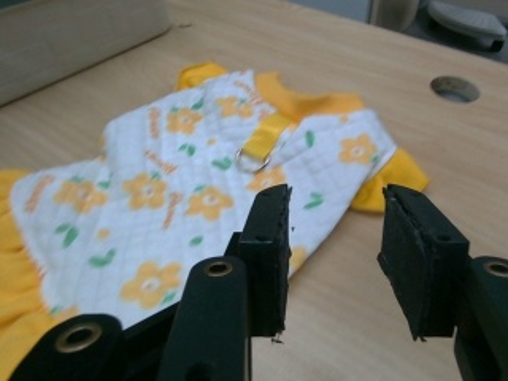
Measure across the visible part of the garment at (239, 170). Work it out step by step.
True size ≈ 25.5 cm
Endpoints: (31, 307), (355, 95)
Size in the image = √((355 − 31)² + (307 − 95)²) = 387 px
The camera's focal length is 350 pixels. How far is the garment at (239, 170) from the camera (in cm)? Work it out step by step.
Depth = focal length × true size / size in the image = 350 × 25.5 / 387 = 23.1 cm
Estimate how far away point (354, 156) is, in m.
0.24
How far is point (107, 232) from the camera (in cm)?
20.7
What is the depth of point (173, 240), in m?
0.20
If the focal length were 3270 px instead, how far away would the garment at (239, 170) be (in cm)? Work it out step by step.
Depth = focal length × true size / size in the image = 3270 × 25.5 / 387 = 215.5 cm
